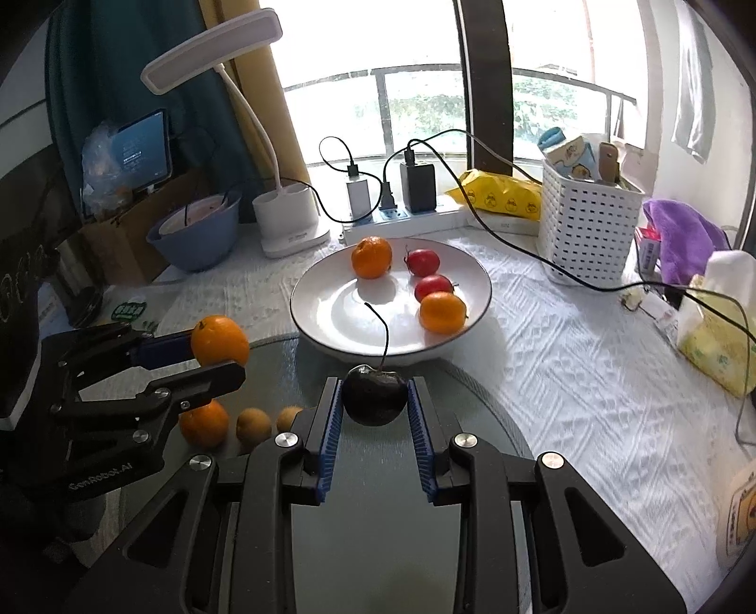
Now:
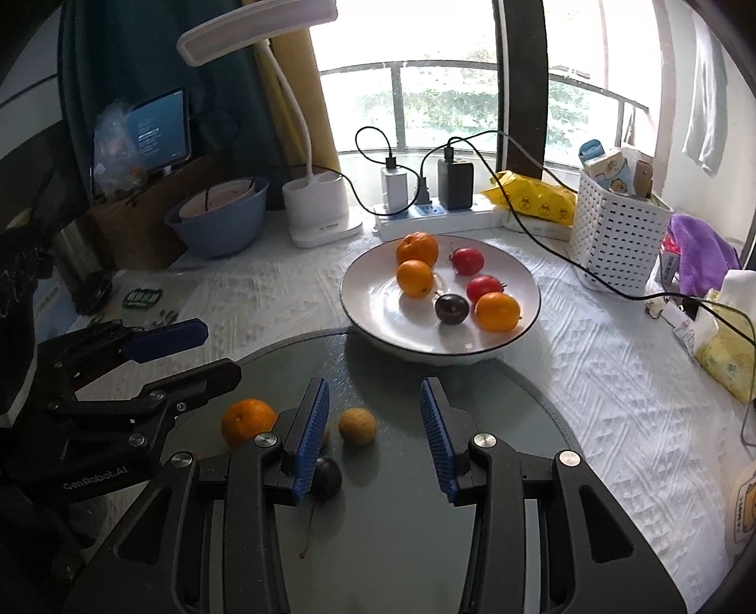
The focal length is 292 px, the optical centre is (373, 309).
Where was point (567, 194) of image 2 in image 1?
[535, 188]
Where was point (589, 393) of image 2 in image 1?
[547, 393]
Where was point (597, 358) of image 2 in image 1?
[560, 355]
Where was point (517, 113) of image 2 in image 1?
[481, 110]
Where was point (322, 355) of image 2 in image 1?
[278, 359]
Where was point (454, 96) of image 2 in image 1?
[444, 100]
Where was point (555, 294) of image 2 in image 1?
[518, 290]
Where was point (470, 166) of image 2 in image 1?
[431, 167]
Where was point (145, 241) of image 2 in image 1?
[130, 257]
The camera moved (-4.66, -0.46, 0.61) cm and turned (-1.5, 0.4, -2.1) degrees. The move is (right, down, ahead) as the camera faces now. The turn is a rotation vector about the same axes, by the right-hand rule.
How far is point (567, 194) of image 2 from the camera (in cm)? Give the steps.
In image 1: (535, 188)
Lens distortion: too large to triangulate
Depth ≈ 31.5 cm
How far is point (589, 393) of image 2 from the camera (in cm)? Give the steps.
In image 1: (547, 393)
Lens distortion: too large to triangulate
Depth ≈ 17.5 cm
